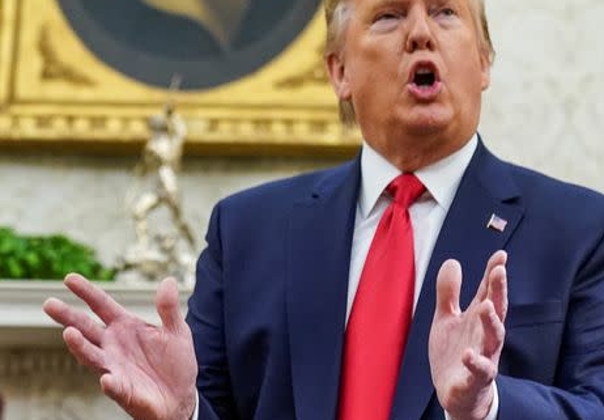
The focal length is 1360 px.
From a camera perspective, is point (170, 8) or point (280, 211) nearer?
point (280, 211)

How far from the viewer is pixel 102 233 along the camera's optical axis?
5.16 meters

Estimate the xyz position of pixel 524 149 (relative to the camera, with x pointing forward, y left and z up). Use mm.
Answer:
(5132, -830, 225)

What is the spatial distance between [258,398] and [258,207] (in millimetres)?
381

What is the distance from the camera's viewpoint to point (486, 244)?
2075 mm

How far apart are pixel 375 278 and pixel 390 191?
0.20 m

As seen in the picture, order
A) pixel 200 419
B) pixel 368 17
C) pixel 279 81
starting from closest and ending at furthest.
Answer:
pixel 200 419 → pixel 368 17 → pixel 279 81

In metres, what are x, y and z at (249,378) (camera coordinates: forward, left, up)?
(2.10, 0.08, -0.26)

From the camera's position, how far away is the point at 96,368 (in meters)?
1.61

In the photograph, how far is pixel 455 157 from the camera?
2.23m

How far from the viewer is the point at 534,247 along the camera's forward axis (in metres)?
2.08

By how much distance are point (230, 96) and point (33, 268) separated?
1.01 meters

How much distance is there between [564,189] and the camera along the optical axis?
2173mm

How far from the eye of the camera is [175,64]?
16.8 ft

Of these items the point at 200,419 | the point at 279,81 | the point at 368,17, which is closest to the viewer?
the point at 200,419

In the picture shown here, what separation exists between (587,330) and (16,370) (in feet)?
10.2

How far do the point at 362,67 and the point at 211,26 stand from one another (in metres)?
2.92

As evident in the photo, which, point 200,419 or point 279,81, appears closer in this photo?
point 200,419

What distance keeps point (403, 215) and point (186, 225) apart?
2690 millimetres

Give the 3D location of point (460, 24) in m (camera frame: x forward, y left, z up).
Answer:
(2.24, -0.26, 0.30)

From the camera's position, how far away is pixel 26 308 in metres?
4.51

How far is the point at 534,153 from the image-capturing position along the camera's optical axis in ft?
16.8

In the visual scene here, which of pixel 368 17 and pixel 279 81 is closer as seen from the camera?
pixel 368 17
